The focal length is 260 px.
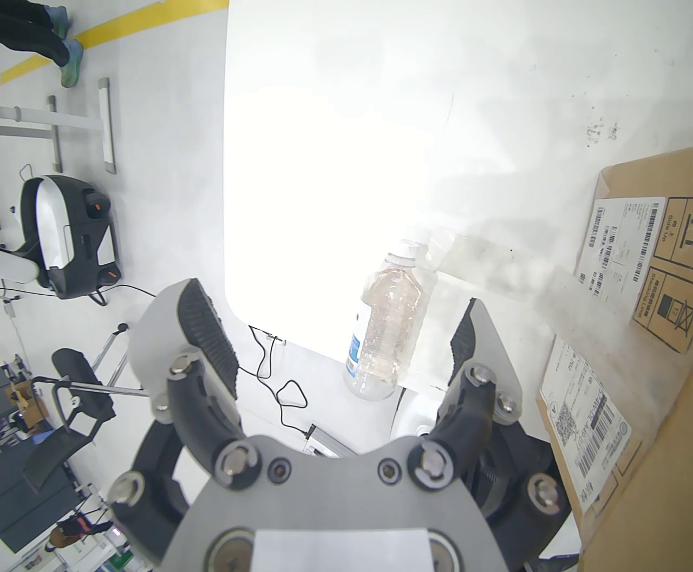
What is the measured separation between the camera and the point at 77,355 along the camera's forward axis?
128.2 cm

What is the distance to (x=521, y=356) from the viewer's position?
27.1 cm

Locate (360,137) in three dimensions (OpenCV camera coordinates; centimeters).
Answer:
(2.5, -16.2, 27.4)

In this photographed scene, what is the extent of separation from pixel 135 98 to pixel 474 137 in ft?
5.419

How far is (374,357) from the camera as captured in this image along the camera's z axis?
0.935 feet

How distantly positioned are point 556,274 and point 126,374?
8.185ft

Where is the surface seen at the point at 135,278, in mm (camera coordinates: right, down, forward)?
(-1237, -59, 1536)

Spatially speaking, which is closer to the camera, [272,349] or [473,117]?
[473,117]

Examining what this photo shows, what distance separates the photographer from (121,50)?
1.131 m

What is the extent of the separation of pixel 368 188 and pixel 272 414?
1.387 m

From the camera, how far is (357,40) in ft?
0.812

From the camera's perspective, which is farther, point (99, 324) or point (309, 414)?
point (99, 324)

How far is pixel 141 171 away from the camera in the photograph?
1278 millimetres

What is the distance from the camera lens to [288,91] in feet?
0.951

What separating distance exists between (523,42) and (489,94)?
0.155ft

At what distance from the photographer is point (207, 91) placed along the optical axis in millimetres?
1020

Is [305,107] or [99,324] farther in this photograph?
[99,324]

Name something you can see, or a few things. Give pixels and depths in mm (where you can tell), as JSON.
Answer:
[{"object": "box wall", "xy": [650, 260]}, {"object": "clear water bottle", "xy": [387, 330]}, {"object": "floor", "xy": [271, 373], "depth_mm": 1285}]
